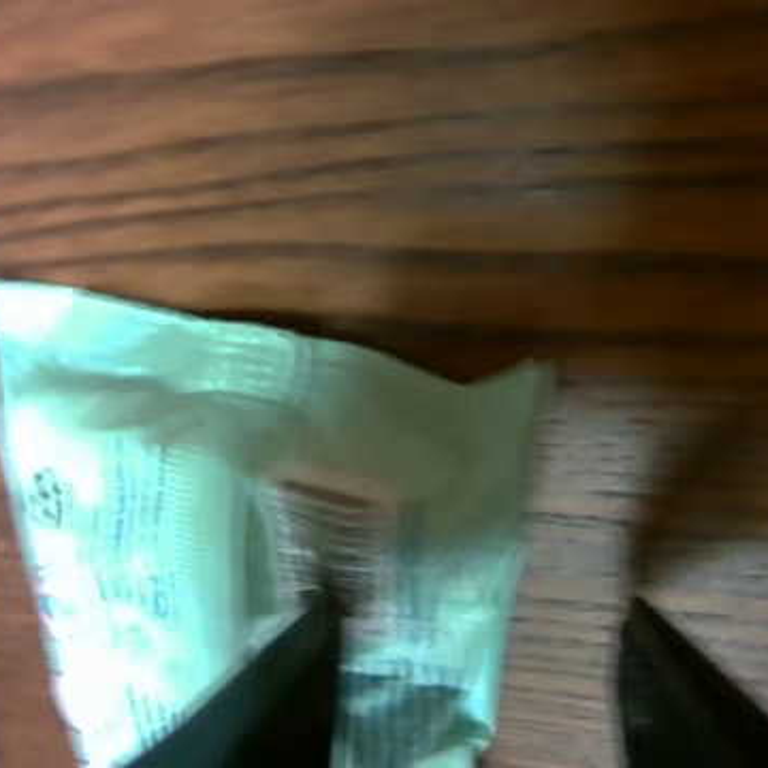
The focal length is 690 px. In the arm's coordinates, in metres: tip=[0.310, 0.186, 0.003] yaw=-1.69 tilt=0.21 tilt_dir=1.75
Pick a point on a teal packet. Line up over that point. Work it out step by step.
Teal packet: at (242, 461)
Where the gripper would land: (484, 594)
Offset right in the picture ~ -0.034 m
Offset up in the picture ~ 0.020 m
Picture right, in the arm's axes = (cos(yaw), sin(yaw)) = (cos(-1.69), sin(-1.69)) = (-0.119, -0.993)
Picture up, in the arm's axes = (-sin(yaw), cos(yaw)) = (0.993, -0.119)
Move = offset right * picture right + offset up * picture up = -0.034 * (-0.119, -0.993) + 0.020 * (0.993, -0.119) = (0.024, 0.031) m
Goal = tip + move = (0.310, 0.186) + (0.024, 0.031) = (0.334, 0.217) m
Distance to move = sqrt(0.024**2 + 0.031**2) = 0.039 m
Lined up to begin with (within 0.02 m)? 0.039 >= 0.02, so no
